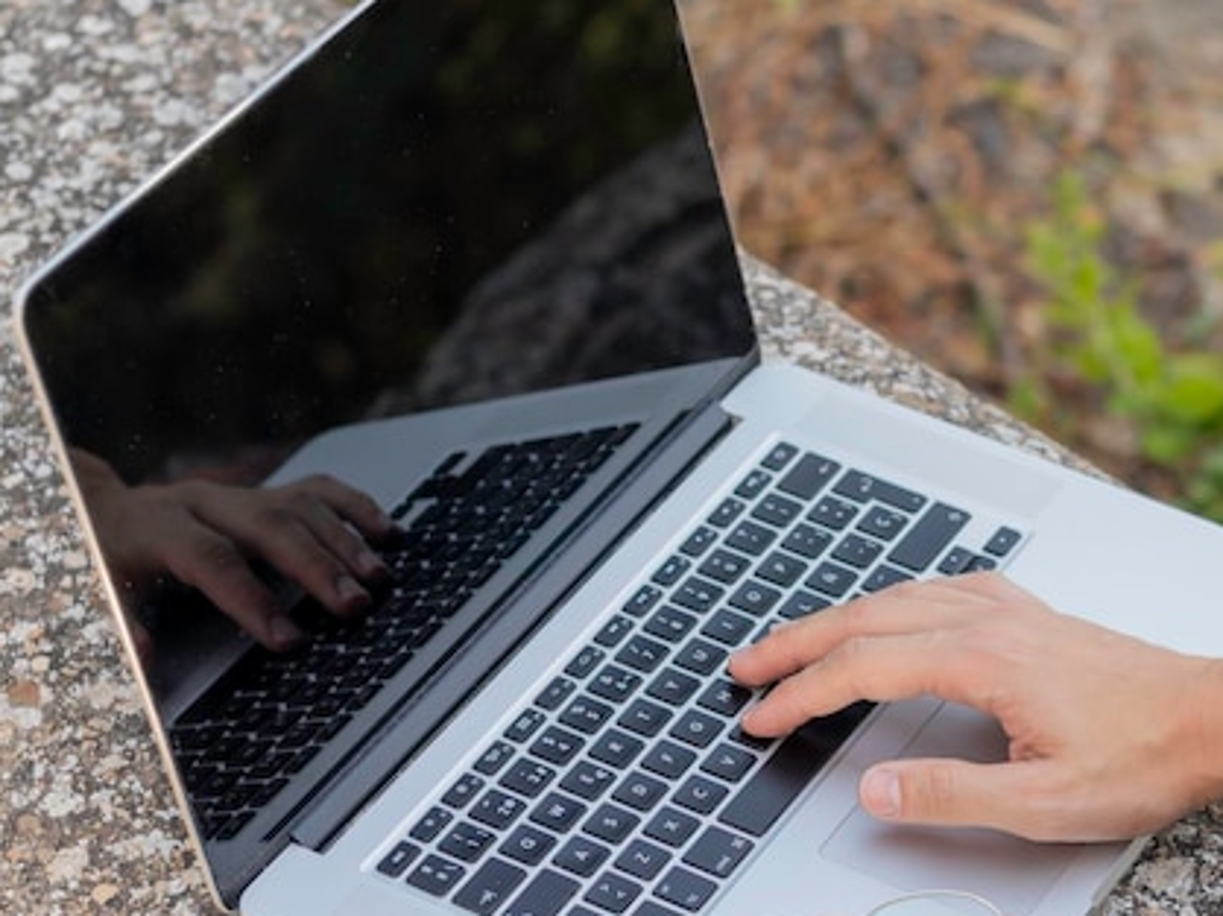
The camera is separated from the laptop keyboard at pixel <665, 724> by 1.2 m.
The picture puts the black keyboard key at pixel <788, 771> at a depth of 1.2 m.
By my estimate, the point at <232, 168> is 1.1 m from the camera.
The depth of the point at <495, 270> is 1.3 m.
